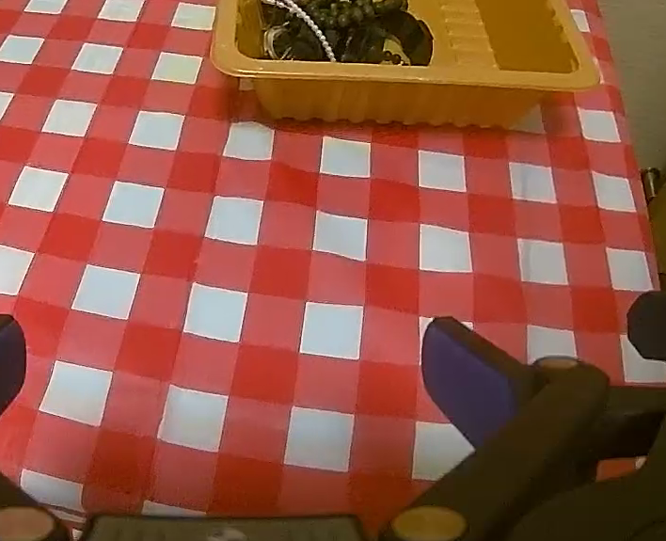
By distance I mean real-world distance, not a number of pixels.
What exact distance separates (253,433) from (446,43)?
0.964ft

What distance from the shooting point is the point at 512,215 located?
0.382 meters

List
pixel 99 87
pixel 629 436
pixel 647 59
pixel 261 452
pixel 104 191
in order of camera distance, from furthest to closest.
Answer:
pixel 647 59 → pixel 99 87 → pixel 104 191 → pixel 261 452 → pixel 629 436

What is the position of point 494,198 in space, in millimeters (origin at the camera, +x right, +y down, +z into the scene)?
(91, -39, 388)

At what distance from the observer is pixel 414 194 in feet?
1.253

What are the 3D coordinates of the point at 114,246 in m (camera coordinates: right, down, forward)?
(-0.108, -0.010, 0.337)

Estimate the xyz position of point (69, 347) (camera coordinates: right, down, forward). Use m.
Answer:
(-0.118, 0.038, 0.303)

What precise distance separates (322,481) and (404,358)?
0.071 meters

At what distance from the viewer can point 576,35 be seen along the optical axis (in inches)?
14.83

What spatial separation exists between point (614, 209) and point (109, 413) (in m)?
0.298

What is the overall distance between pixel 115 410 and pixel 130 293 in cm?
6.1

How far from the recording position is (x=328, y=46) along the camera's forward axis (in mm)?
382

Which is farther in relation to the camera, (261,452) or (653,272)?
(653,272)

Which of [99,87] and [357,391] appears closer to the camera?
[357,391]

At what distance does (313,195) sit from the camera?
372 millimetres

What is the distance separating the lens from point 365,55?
0.399 metres

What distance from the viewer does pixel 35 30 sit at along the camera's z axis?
414mm

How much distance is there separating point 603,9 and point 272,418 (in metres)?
0.948

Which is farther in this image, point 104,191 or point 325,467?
point 104,191

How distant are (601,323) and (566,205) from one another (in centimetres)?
7.7

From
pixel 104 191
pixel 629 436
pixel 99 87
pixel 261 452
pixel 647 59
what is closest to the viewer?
pixel 629 436

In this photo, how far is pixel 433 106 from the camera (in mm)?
386

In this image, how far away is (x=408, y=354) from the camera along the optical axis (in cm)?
32.9
